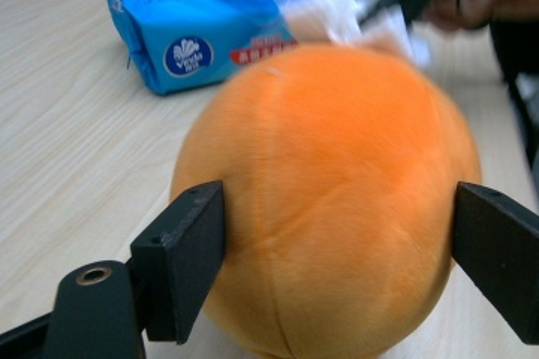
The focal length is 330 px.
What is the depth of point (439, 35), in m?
0.359
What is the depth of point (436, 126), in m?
0.094
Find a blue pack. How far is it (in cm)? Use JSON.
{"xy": [192, 39], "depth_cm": 23.5}
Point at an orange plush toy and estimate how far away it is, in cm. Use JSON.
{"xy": [330, 138], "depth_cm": 8.3}
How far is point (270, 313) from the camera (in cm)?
8.6
